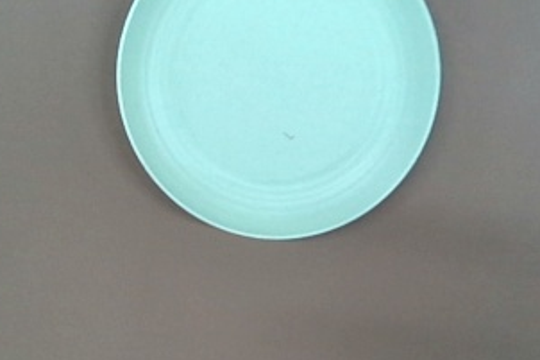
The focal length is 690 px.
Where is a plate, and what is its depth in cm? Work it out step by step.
Location: (281, 70)
Edges: (118, 75), (438, 75)
Size in pixels = 438 − 118 = 320 px
Real size ≈ 22.4 cm
Depth = focal length × real size / size in pixels = 690 × 22.4 / 320 = 48.3 cm
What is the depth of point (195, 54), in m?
0.487
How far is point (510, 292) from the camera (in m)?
0.543
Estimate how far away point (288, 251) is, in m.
0.533
